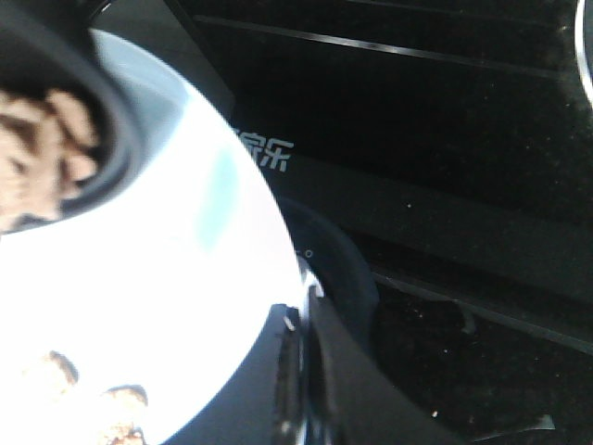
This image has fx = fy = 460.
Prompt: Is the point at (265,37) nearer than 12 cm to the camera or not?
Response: No

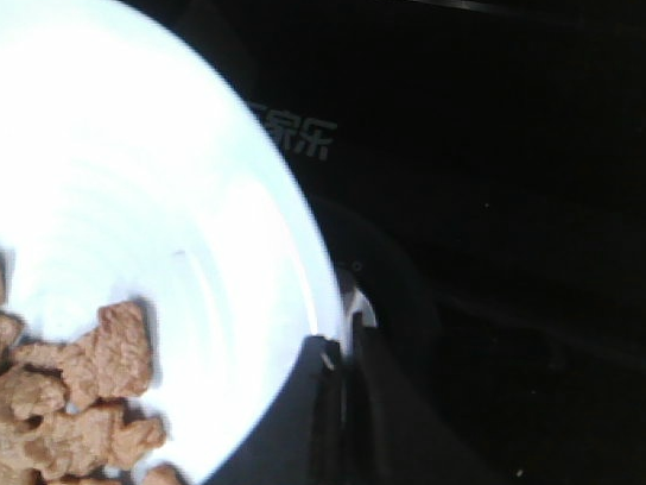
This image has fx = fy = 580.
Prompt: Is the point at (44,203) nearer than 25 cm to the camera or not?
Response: Yes

